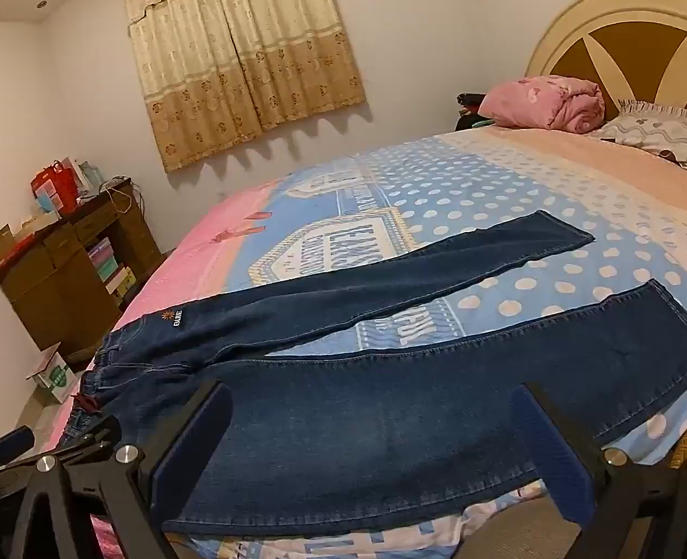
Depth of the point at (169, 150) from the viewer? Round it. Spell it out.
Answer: One hundred ninety-eight centimetres.
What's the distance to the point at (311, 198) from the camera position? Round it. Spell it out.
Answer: Ninety-nine centimetres.
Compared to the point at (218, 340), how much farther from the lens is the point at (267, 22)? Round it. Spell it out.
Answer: One hundred twenty centimetres.
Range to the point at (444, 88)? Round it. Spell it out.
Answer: Two hundred two centimetres.
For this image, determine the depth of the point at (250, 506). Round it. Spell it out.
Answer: Twenty-six centimetres.
